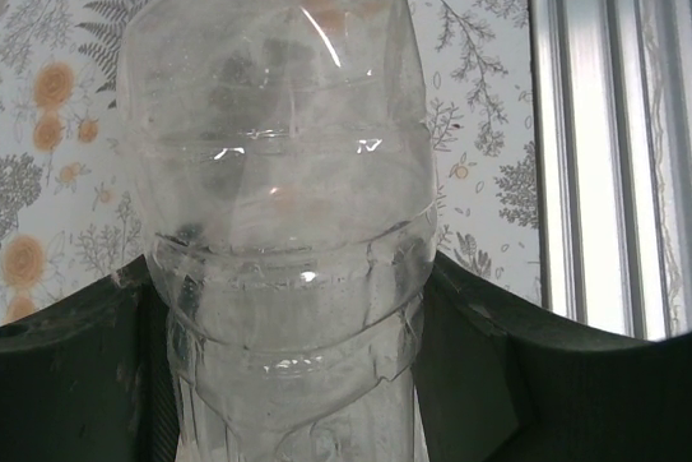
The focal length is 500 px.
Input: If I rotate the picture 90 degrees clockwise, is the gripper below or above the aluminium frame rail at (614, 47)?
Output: Above
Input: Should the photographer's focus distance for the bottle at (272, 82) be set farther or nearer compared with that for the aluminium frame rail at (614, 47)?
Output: Nearer
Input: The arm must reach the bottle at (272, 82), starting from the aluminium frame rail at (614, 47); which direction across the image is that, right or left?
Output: Left
